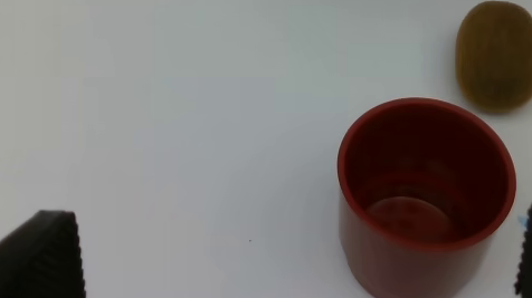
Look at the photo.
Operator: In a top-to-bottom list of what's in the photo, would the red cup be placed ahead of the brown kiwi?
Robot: No.
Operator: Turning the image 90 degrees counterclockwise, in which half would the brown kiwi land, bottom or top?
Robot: Top.
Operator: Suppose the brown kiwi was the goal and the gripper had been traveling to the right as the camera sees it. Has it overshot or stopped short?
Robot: Stopped short.
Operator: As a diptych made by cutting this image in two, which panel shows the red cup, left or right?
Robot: Right.
